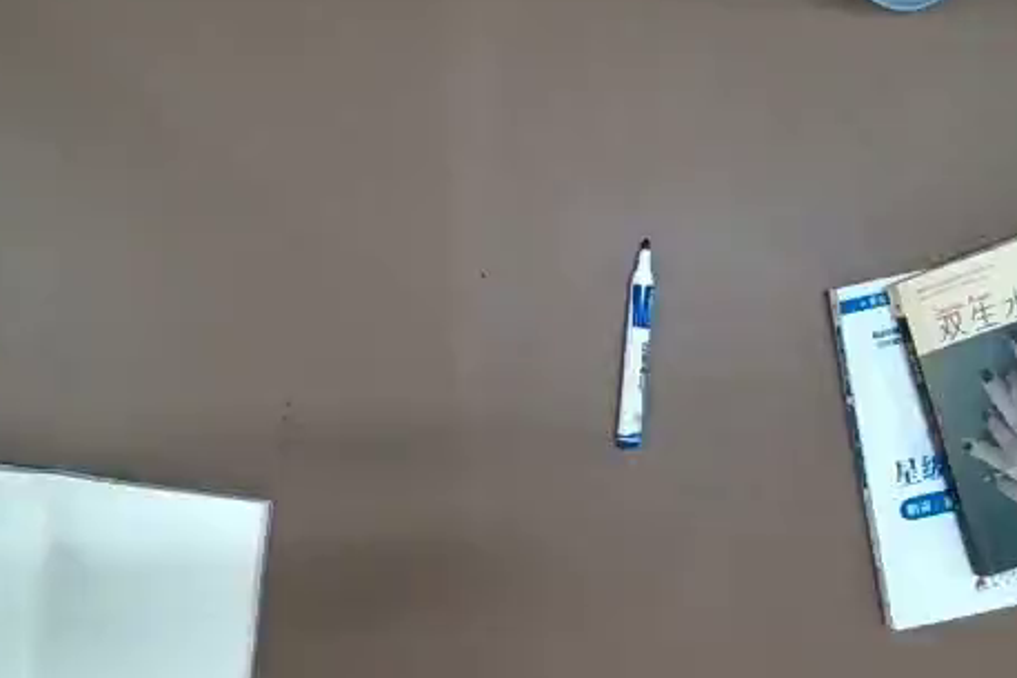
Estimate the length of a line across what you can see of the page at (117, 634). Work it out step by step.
True size: about 14.0 cm
Endpoints: (41, 626), (250, 648)
Apparent size = sqrt((250 - 41)^2 + (648 - 626)^2) = 210 px
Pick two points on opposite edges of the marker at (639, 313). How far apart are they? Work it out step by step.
True size: about 13.8 cm
Endpoints: (627, 448), (646, 240)
Apparent size = sqrt((646 - 627)^2 + (448 - 240)^2) = 209 px
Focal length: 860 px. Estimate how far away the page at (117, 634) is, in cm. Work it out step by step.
Distance = focal length * true size / apparent size = 860 * 14.0 / 210 = 57.3 cm
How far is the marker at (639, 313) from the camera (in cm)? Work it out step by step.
Distance = focal length * true size / apparent size = 860 * 13.8 / 209 = 56.8 cm
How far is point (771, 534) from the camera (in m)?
0.592
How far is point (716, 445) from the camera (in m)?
0.585
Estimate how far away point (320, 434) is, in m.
0.575
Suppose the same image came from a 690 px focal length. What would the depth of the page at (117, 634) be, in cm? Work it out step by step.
Distance = focal length * true size / apparent size = 690 * 14.0 / 210 = 46.0 cm
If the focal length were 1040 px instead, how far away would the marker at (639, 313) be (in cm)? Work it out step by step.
Distance = focal length * true size / apparent size = 1040 * 13.8 / 209 = 68.7 cm
